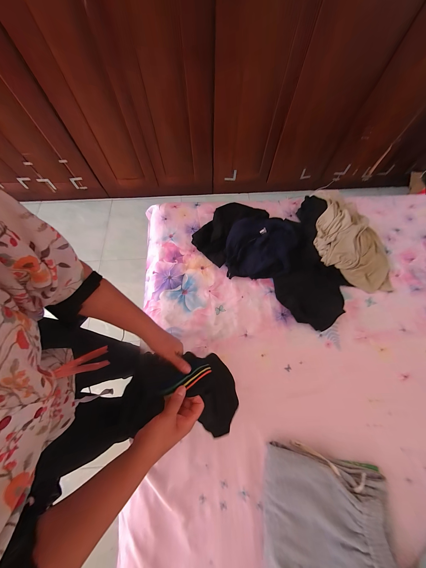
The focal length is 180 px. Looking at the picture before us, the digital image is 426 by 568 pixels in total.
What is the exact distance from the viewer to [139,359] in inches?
24.67

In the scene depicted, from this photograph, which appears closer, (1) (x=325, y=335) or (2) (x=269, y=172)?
(1) (x=325, y=335)

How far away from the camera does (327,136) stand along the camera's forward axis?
4.552 ft

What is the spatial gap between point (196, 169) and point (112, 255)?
972 millimetres

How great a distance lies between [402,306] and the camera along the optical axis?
0.721m

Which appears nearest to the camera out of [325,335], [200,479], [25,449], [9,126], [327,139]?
[25,449]

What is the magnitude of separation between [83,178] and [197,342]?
150.7 centimetres

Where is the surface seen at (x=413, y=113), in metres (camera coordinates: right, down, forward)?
(1.401, -1.191, 1.284)

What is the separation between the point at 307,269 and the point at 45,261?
78.8 cm

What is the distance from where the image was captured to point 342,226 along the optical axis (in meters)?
0.778

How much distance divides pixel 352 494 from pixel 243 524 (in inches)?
11.76

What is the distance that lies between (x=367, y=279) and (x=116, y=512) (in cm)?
96.0

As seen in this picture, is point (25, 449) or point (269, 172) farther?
point (269, 172)

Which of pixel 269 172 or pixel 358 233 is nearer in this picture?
pixel 358 233

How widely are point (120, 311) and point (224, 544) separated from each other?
665 millimetres

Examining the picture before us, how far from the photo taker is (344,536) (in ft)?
1.474

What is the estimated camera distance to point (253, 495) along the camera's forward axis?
510 millimetres

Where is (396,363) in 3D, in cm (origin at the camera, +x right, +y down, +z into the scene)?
(64.4, 27.9, 64.6)

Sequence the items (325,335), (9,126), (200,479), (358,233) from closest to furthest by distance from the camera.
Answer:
(200,479)
(325,335)
(358,233)
(9,126)

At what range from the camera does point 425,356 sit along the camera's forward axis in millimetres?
653

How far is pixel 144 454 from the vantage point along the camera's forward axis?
0.898ft

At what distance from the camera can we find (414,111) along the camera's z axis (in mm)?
1274

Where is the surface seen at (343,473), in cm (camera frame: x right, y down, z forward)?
(35.8, 51.8, 50.3)
